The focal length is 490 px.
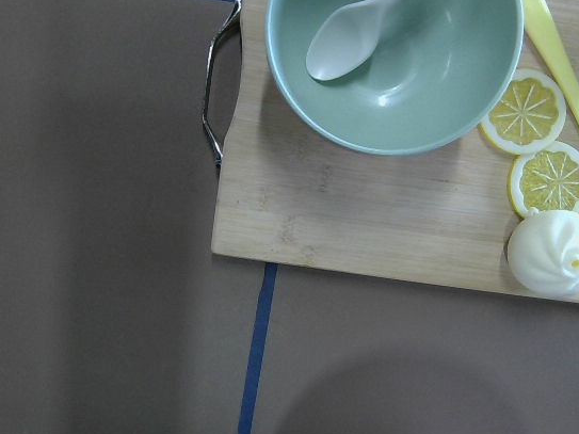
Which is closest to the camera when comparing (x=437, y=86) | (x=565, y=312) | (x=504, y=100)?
(x=437, y=86)

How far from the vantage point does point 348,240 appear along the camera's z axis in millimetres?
347

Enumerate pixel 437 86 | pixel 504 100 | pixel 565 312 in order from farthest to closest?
pixel 565 312, pixel 504 100, pixel 437 86

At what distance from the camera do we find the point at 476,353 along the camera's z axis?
366 mm

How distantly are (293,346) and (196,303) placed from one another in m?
0.077

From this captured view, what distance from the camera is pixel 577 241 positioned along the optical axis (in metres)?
0.319

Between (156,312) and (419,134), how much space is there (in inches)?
8.65

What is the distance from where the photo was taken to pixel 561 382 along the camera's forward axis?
37.0 centimetres

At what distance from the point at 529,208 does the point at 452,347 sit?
11.4cm

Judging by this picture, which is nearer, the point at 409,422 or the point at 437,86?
the point at 437,86

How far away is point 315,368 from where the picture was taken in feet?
1.197

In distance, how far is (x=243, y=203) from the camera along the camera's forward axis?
13.41 inches

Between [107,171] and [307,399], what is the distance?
0.219 m

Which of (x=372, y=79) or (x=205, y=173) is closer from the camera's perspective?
(x=372, y=79)

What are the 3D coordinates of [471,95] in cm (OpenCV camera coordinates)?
(10.4, -7.0, 28.0)

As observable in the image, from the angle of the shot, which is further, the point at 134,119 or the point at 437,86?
the point at 134,119

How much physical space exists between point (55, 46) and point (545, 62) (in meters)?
0.337

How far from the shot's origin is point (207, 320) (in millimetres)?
359

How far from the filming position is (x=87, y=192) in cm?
34.7

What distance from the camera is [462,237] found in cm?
34.9

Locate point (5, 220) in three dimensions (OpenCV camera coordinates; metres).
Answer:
(-0.200, 0.002, 0.348)

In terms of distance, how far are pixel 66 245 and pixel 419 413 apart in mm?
284

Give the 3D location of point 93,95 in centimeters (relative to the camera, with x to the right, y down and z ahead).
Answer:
(-13.6, -8.4, 33.9)
